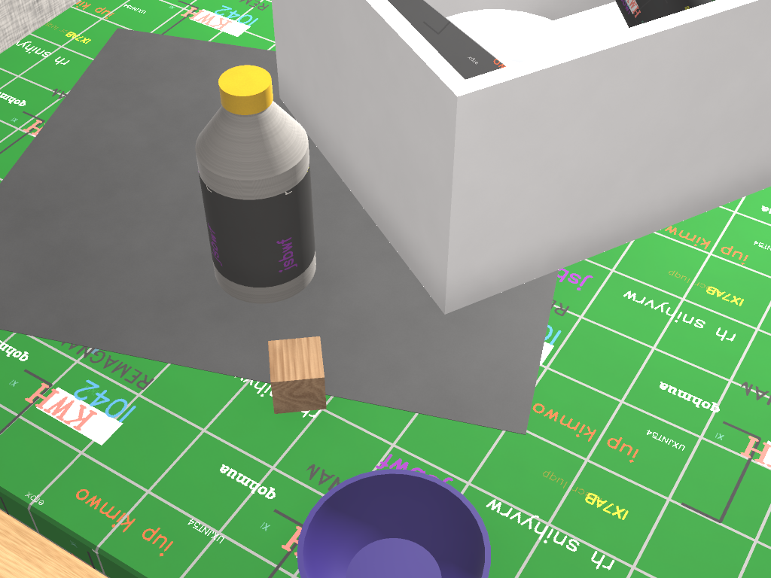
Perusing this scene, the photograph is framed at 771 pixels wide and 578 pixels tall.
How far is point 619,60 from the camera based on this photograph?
62.1 cm

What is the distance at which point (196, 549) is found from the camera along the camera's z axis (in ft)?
1.92

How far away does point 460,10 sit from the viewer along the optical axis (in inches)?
34.45

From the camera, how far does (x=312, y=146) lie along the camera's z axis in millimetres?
819

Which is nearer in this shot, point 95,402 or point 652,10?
point 95,402

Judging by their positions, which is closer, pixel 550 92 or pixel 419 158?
pixel 550 92

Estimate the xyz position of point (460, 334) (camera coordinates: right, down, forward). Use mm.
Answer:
(47, 29, 690)

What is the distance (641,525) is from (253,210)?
0.930 ft

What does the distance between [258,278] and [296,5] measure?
199mm

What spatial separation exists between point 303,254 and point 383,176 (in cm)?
7.5

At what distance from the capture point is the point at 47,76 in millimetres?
881

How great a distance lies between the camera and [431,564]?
574mm

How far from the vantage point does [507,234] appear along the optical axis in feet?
2.22

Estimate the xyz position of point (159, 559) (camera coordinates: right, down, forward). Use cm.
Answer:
(-12.0, 14.3, 58.0)

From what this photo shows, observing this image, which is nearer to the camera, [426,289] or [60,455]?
[60,455]

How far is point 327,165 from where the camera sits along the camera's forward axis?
80.4cm

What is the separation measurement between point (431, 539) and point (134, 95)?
1.502ft
